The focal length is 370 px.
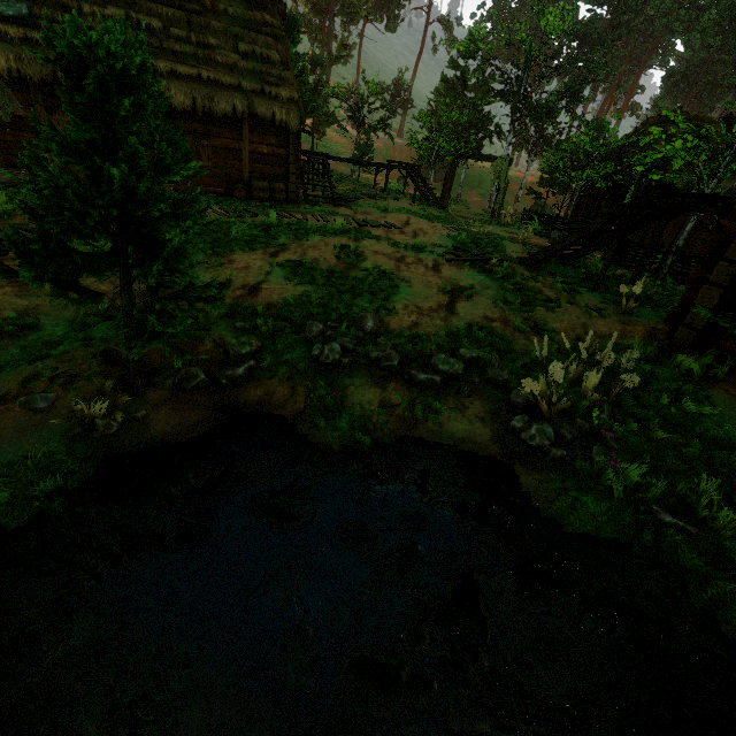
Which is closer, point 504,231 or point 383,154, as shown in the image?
point 504,231

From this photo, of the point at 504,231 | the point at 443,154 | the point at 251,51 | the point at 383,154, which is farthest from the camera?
the point at 383,154

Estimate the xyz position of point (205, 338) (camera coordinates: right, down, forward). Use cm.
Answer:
(-260, -47, 587)

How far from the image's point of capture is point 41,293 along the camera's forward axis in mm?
6438

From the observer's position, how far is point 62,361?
491 cm

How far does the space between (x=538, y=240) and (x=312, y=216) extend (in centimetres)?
1050

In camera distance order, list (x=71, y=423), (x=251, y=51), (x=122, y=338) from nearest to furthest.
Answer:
(x=71, y=423) → (x=122, y=338) → (x=251, y=51)

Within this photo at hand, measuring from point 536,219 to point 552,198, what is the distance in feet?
108

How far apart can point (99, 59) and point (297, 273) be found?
18.2ft

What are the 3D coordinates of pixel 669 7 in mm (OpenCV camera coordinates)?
(37068, -44270, 45188)

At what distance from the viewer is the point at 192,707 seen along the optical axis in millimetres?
2738

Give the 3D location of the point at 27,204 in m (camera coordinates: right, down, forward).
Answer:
(-2.98, -1.43, 3.22)

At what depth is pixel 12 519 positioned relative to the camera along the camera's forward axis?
3.43 metres

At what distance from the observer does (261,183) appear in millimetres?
15023

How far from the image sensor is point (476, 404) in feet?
19.3

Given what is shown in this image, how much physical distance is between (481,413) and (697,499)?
2639 mm

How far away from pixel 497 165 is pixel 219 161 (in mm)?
17564

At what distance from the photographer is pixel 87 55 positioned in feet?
9.54

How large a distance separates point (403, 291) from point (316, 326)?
10.2 feet

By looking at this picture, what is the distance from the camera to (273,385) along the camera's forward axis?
5633 mm

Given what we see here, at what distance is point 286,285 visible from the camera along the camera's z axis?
803cm

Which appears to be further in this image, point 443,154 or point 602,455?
point 443,154
